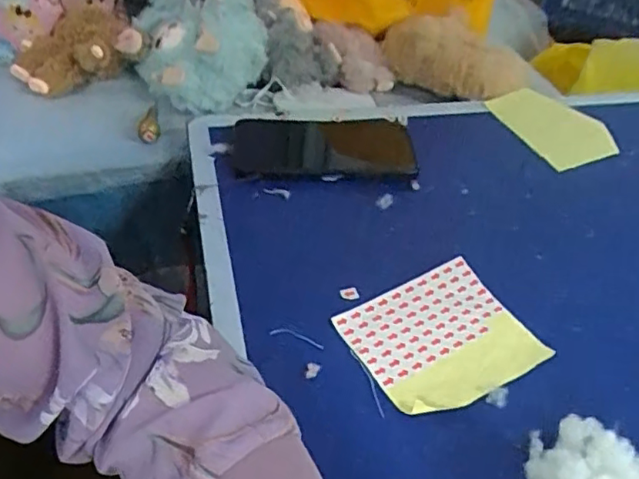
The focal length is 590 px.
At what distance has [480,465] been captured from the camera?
344 millimetres

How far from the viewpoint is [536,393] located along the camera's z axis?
1.294 feet

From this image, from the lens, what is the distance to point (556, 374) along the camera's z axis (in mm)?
415

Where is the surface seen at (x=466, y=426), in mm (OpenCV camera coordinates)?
(90, 114, 364)

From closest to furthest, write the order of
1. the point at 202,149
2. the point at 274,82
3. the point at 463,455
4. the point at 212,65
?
1. the point at 463,455
2. the point at 202,149
3. the point at 212,65
4. the point at 274,82

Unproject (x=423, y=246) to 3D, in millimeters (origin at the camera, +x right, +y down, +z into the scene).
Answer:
(82, 5, 468)

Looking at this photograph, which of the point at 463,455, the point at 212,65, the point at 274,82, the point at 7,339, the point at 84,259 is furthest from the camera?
the point at 274,82

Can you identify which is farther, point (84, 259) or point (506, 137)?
point (506, 137)

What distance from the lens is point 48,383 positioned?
28.6cm

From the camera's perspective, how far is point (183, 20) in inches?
24.53

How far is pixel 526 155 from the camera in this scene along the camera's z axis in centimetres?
56.4

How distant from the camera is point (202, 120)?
557mm

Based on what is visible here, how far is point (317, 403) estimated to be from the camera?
36.9cm

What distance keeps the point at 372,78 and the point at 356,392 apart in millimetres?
388

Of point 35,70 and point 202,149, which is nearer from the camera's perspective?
point 202,149

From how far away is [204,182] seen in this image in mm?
494

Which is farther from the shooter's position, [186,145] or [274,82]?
[274,82]

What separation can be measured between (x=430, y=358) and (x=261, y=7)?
1.397 feet

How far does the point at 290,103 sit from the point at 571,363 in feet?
1.219

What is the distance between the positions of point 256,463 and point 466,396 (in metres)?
0.161

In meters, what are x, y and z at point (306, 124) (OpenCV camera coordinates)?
(-0.012, -0.105, 0.544)

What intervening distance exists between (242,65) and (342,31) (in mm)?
136

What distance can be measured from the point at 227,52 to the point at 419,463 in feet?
1.346
